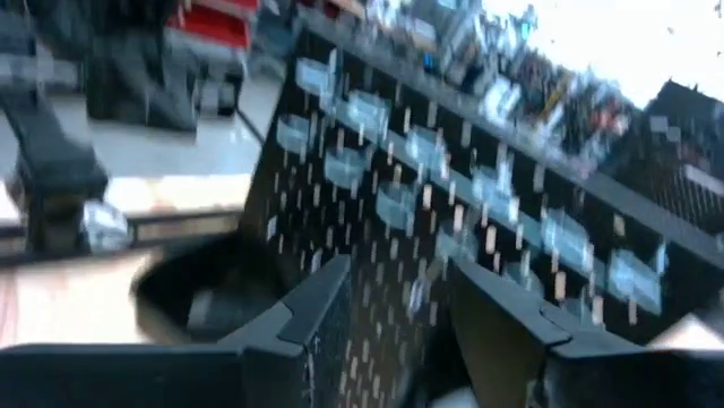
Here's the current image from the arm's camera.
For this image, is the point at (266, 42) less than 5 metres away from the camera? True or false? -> True.
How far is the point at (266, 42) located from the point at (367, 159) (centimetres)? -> ~347.5 centimetres.
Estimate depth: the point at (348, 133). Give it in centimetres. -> ~26.7 centimetres.
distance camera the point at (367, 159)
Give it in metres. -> ~0.266 metres.
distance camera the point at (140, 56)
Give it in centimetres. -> ~28.1 centimetres.
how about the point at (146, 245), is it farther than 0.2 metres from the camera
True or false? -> True.
